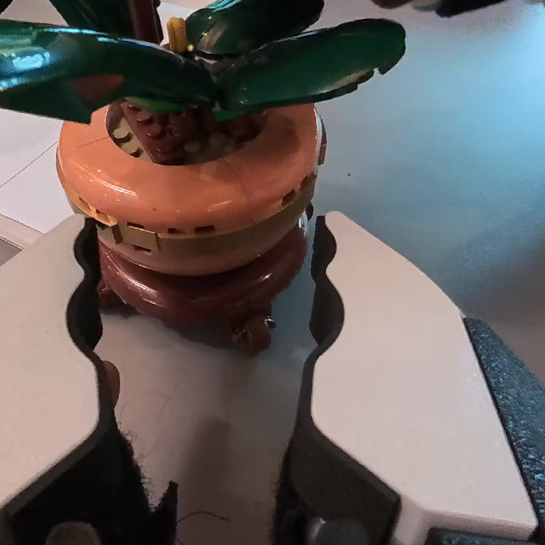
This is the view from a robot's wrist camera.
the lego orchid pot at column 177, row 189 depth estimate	116 millimeters.
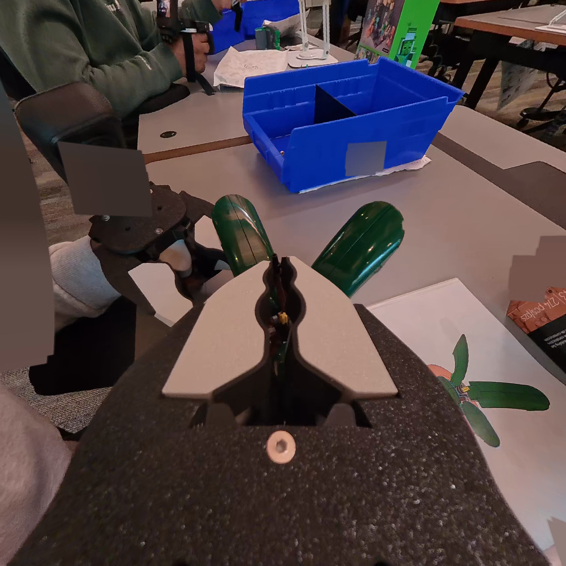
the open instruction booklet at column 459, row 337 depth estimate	242 millimeters.
